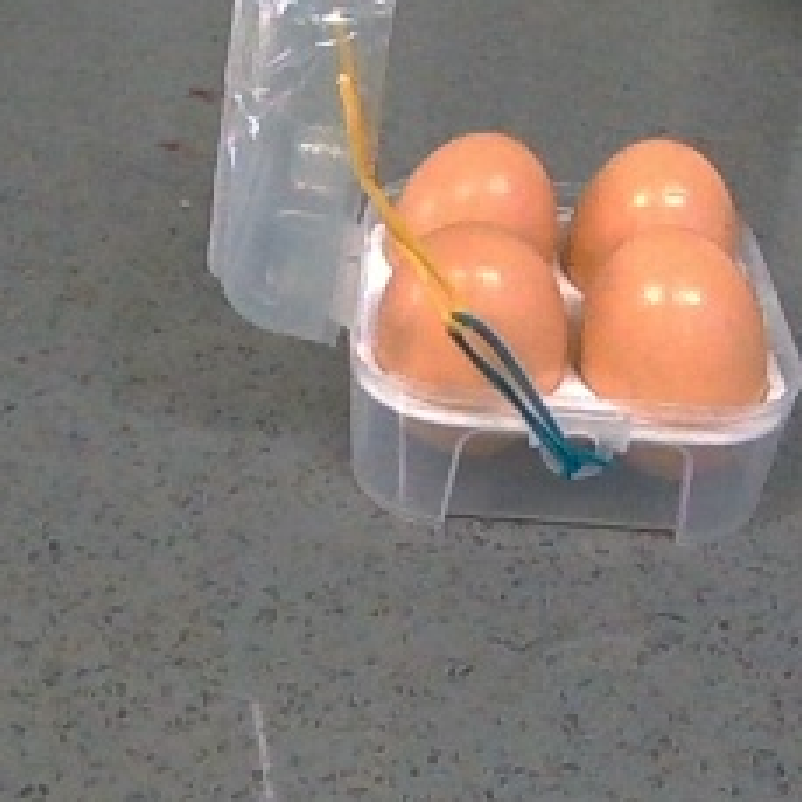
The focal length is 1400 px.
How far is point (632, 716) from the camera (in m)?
0.269
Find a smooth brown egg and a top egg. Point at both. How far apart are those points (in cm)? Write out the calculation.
Smooth brown egg: pixel (656, 180), depth ≈ 33.2 cm
Top egg: pixel (485, 176), depth ≈ 33.2 cm
Gap in the image plane ≈ 4.1 cm
Depth gap = 33.2 - 33.2 = 0.0 cm
Distance = √(gap in the image plane² + depth gap²) = √(4.1² + 0.0²) = 4.1 cm
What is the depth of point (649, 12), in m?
0.617
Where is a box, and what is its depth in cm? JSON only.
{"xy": [299, 257], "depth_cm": 30.0}
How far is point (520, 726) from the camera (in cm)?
26.5
